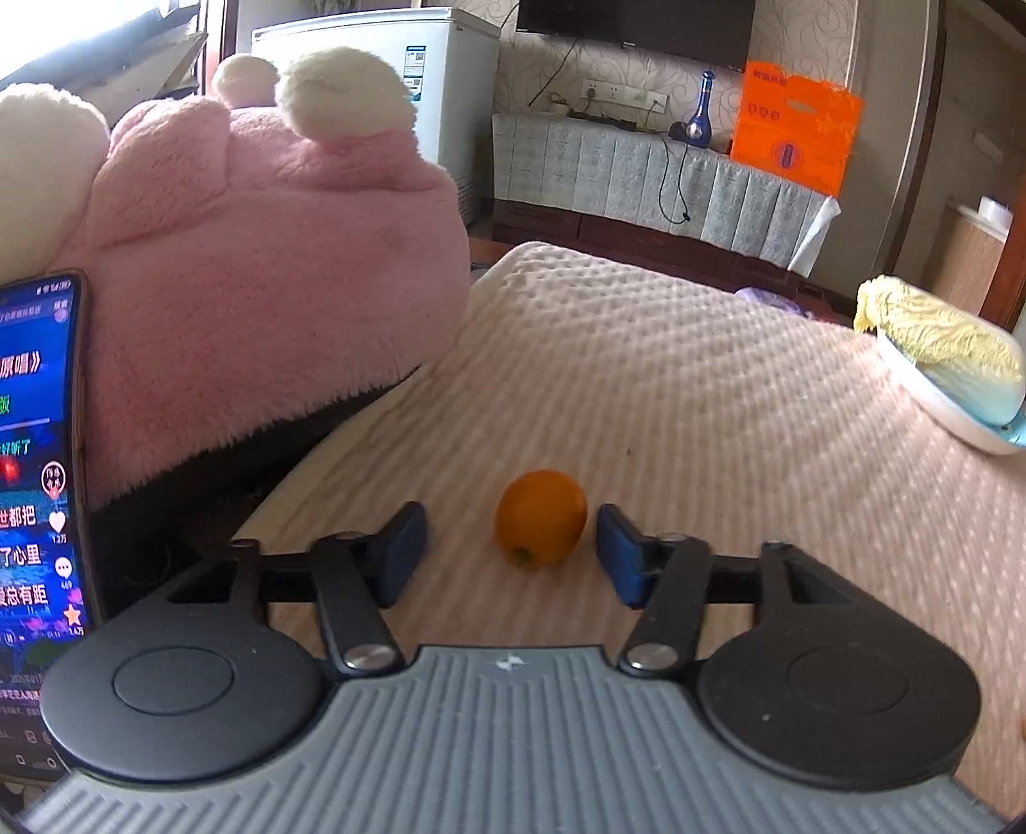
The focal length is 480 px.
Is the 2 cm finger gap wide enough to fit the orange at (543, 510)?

nope

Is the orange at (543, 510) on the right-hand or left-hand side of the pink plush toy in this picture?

right

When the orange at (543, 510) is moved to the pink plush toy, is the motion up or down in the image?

up

